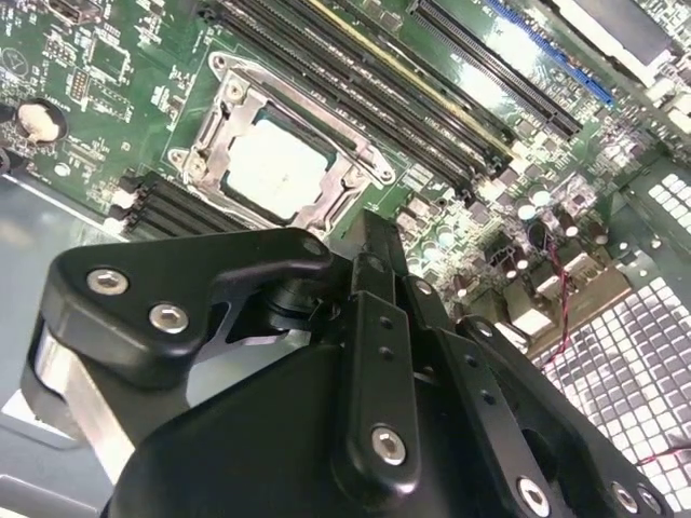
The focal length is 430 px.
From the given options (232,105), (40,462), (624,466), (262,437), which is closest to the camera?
(262,437)

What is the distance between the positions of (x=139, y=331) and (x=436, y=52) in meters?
0.169

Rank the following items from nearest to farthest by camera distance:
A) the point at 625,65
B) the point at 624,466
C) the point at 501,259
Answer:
the point at 624,466 < the point at 625,65 < the point at 501,259

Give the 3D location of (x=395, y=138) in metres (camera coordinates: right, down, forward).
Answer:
(0.025, -0.056, 0.203)

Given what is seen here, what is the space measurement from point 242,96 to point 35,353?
0.504ft

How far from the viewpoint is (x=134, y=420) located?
64 millimetres

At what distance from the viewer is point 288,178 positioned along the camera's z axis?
21.7cm

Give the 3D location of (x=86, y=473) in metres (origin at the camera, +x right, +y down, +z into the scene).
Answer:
(-0.102, 0.086, 0.167)

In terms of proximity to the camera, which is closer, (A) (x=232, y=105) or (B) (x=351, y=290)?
(B) (x=351, y=290)

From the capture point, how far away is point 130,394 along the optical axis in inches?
2.63

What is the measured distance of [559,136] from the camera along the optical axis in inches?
7.43

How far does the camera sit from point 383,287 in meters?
0.112

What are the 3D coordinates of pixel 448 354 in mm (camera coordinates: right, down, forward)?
(22, 21, 91)

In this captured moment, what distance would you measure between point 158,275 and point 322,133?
0.146m

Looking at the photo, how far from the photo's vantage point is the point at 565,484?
0.273 ft

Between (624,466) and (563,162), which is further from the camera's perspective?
(563,162)

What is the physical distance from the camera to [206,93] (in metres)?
0.204

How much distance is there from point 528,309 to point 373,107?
0.130 metres

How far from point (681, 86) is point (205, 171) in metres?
0.197

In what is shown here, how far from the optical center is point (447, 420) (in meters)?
0.082

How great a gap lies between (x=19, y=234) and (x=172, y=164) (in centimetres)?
8.5

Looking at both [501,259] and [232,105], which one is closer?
[232,105]

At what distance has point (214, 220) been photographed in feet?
0.805
